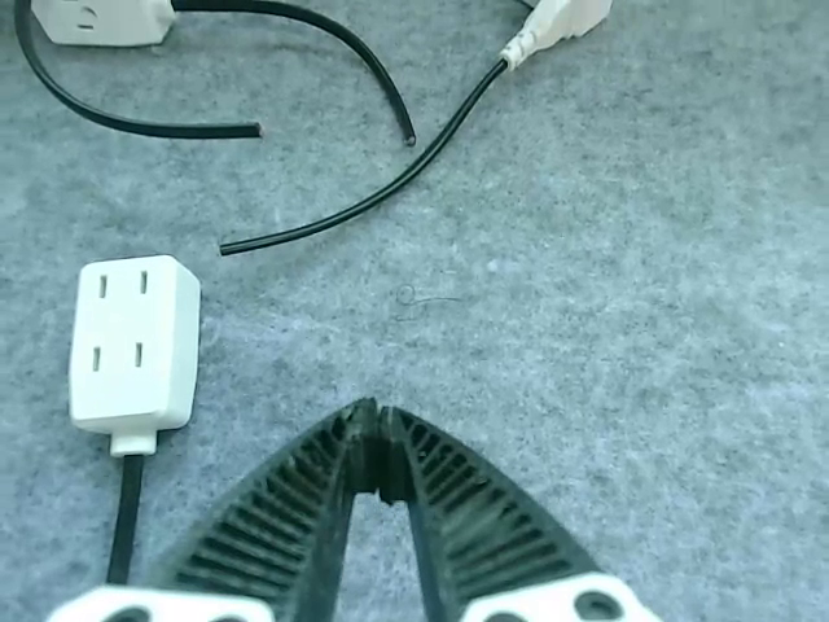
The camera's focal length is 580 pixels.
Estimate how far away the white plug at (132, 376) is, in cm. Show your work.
Physical size ≈ 5.5 cm
Edge pixels: (129, 453), (139, 258)
Size in the image = √((139 − 129)² + (453 − 258)²) = 195 px
Distance = focal length × physical size / size in the image = 580 × 5.5 / 195 = 16.4 cm
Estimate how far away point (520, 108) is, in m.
0.23
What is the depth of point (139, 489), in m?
0.16
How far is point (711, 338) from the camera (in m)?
0.18
